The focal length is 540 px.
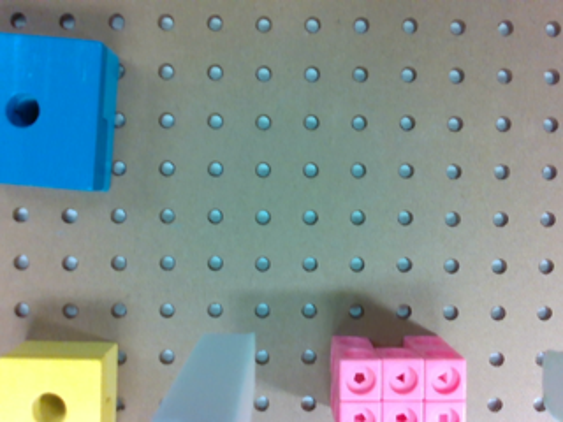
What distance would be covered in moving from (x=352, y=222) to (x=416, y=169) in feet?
0.143

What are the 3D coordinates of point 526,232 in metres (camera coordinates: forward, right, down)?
(0.291, 0.131, 0.012)

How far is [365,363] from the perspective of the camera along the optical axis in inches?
9.89

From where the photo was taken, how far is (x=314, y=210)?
0.288 metres

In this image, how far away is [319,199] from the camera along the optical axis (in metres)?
0.288

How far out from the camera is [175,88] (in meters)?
0.284

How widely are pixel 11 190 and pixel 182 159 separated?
9.0 centimetres

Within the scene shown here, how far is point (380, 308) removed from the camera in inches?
11.46

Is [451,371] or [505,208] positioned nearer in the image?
[451,371]

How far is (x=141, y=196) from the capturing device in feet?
0.938

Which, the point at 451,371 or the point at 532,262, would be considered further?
the point at 532,262

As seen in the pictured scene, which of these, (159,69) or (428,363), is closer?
(428,363)

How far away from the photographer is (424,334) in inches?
11.50

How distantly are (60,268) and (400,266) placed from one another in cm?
18.1

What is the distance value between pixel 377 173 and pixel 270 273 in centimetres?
7.9

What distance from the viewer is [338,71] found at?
0.936 ft

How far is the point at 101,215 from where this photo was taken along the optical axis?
0.286 meters

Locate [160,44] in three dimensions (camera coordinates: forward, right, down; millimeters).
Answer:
(283, -64, -86)

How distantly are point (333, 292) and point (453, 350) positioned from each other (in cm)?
6.6

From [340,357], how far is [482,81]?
0.530 ft

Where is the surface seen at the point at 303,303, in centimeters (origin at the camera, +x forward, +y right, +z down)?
(29.0, 1.1, 5.0)
